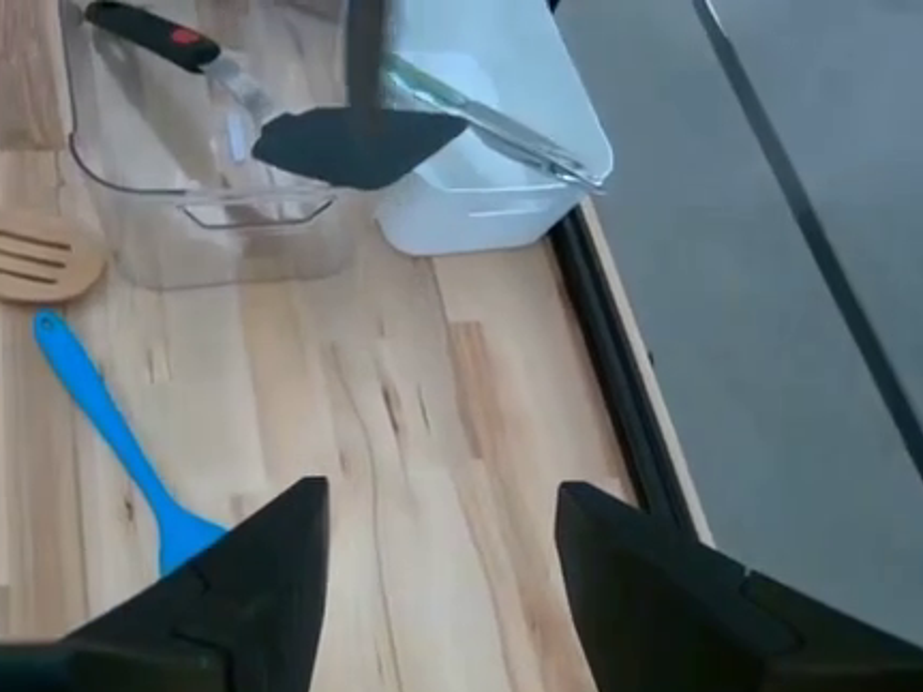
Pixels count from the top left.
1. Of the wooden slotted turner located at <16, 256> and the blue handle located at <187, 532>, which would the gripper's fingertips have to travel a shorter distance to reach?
the blue handle
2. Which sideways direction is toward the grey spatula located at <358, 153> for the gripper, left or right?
left
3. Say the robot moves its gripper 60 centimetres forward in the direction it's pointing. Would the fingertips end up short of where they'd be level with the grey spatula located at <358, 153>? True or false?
false
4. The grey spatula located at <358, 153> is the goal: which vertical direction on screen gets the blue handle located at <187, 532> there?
up
